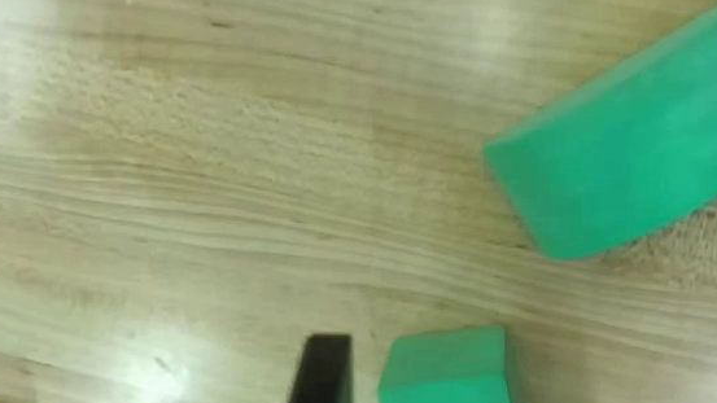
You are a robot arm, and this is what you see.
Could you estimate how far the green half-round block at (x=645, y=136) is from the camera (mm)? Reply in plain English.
The depth of the green half-round block at (x=645, y=136) is 227mm.
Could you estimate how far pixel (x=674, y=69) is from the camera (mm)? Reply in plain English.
The depth of pixel (x=674, y=69) is 227mm.
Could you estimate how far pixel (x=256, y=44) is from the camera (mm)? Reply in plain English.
The depth of pixel (x=256, y=44) is 284mm.
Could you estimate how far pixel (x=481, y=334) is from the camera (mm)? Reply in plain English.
The depth of pixel (x=481, y=334) is 284mm.
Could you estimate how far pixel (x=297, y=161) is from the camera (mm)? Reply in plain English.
The depth of pixel (x=297, y=161) is 290mm.
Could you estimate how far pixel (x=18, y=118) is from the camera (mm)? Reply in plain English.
The depth of pixel (x=18, y=118) is 304mm.
